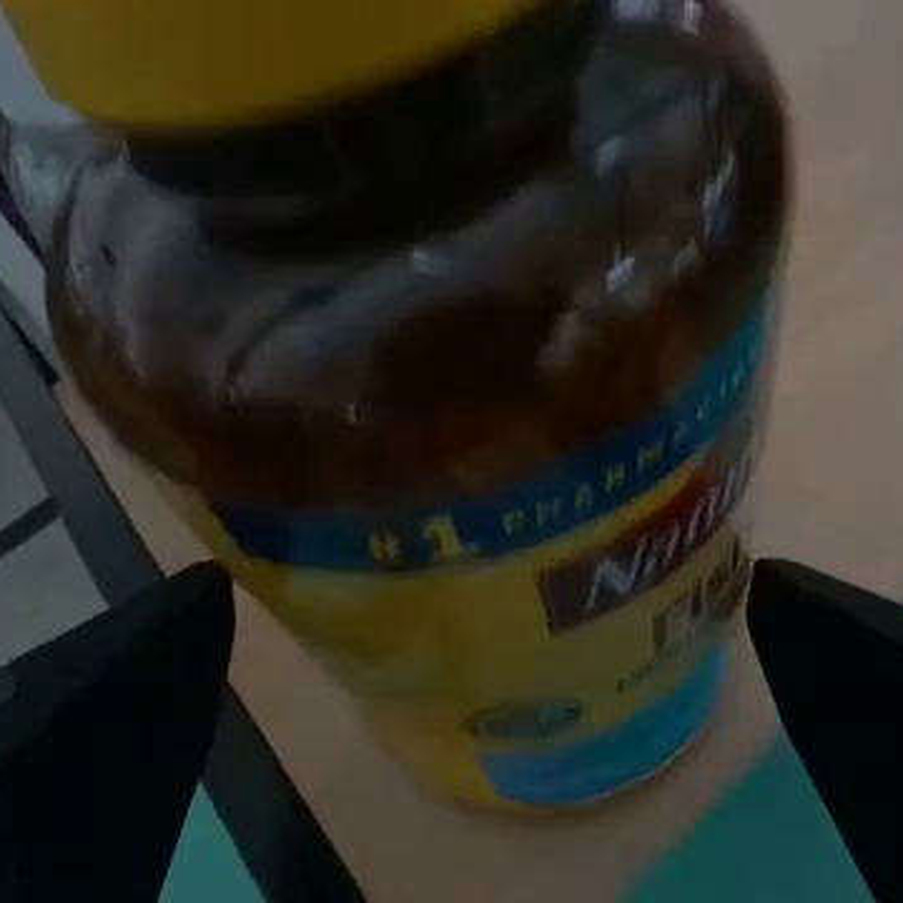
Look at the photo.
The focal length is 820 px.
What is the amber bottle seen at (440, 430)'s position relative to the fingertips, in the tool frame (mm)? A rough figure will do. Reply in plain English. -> Your fingertips get to the amber bottle seen at (440, 430) if you move the hand 8 millimeters left, 36 millimeters up and 38 millimeters back.
